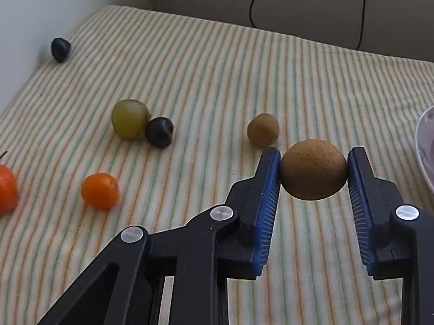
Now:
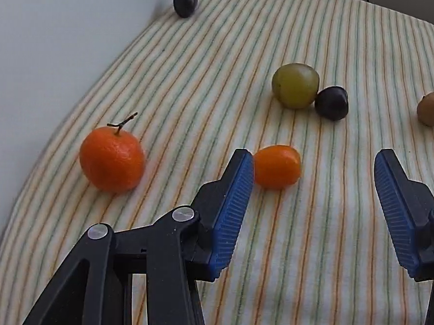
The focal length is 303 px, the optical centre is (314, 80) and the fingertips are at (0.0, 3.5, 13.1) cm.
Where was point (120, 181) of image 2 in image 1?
[0, 203]
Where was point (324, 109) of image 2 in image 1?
[151, 138]
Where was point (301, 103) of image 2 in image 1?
[131, 134]
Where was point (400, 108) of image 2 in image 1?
[234, 130]
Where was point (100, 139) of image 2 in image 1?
out of view
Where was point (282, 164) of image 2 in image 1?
[99, 189]
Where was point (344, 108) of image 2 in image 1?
[166, 137]
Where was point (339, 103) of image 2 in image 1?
[160, 132]
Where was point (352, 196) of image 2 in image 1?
[165, 215]
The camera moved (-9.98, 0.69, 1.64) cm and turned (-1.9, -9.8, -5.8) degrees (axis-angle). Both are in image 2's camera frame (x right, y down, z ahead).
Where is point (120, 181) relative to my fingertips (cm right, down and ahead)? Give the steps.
Same point in image 1: (0, 203)
Lens distortion: too large to triangulate
Depth ≈ 12.5 cm
Right of the camera ≈ -9.8 cm
Down from the camera ≈ 5.2 cm
From the fingertips = (right, down, depth) - fingertips = (-9.8, 5.2, 12.5) - (0.0, 3.5, 13.1) = (-9.8, 1.7, -0.6) cm
Would the fingertips close on that exact spot? no
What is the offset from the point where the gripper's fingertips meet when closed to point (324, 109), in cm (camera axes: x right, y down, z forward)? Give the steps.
Same point in image 1: (151, 138)
Lens distortion: too large to triangulate
Depth ≈ 20.9 cm
Right of the camera = (x - centre x) * depth / focal length = (324 - 314) * 20.9 / 303 = 0.7 cm
Down from the camera = (y - centre y) * depth / focal length = (109 - 80) * 20.9 / 303 = 2.0 cm
From the fingertips = (right, down, depth) - fingertips = (0.7, 2.0, 20.9) - (0.0, 3.5, 13.1) = (0.7, -1.5, 7.8) cm
Would the fingertips close on that exact spot? no
